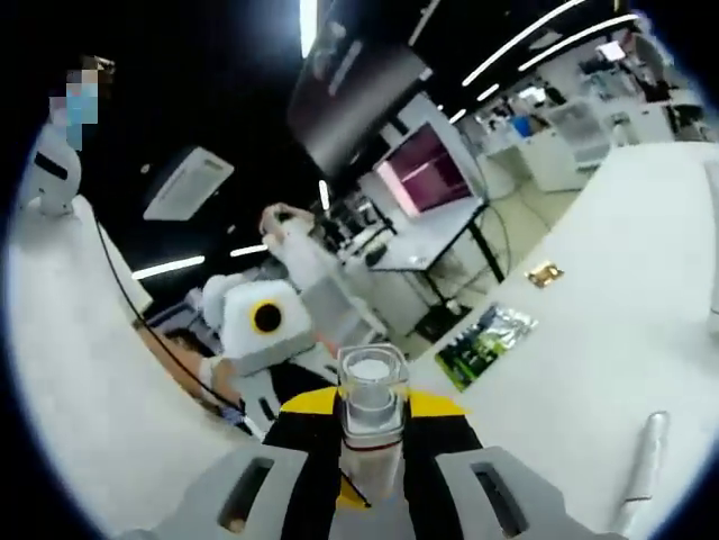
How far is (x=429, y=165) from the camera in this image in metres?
0.568

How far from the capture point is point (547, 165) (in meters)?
1.787

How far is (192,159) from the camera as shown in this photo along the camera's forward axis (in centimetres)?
155.6

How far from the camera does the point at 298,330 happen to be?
17.8cm

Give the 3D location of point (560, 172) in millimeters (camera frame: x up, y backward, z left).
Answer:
(1121, -1701, -1913)

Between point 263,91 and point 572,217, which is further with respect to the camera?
point 263,91

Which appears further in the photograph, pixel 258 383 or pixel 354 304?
pixel 354 304

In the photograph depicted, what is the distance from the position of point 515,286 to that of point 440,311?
4.252ft

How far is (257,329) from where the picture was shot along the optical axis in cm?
15.4

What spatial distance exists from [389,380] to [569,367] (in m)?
0.259

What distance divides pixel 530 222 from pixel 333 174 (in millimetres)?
2102

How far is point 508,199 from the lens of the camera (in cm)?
282.5

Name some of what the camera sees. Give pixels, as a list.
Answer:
- clear cap (373, 388)

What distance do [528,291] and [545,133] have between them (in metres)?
2.346

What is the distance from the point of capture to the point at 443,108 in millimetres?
3452

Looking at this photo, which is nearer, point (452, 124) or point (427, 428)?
point (427, 428)

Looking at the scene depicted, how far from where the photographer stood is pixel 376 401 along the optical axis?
9.8cm

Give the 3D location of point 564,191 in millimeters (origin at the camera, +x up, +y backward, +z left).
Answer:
(992, -1867, -2103)
